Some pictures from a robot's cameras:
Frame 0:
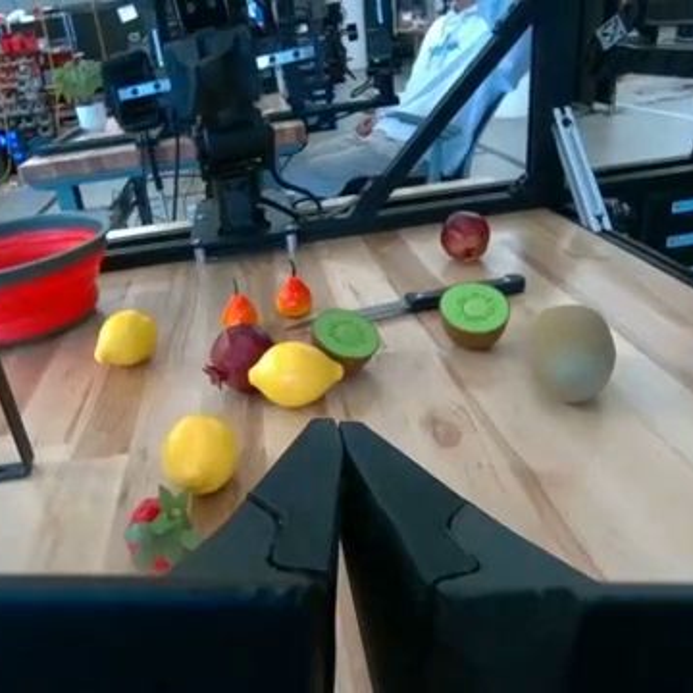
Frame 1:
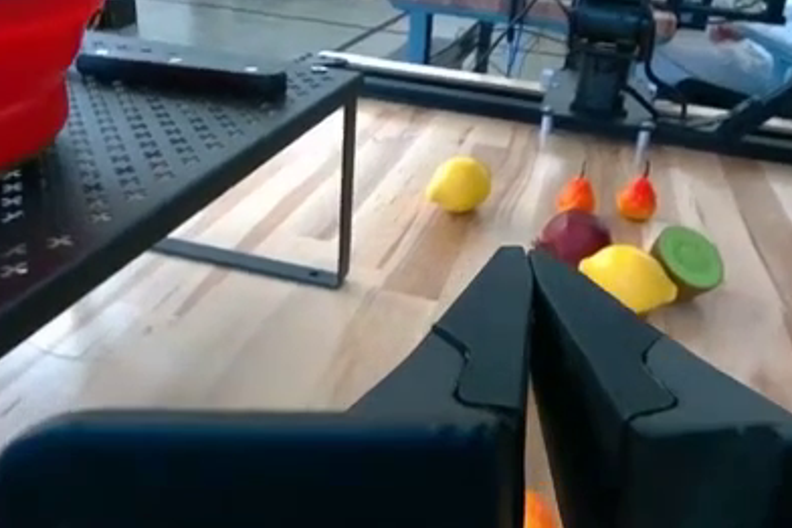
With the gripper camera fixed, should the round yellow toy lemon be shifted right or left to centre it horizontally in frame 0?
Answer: right
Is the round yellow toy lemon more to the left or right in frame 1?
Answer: right
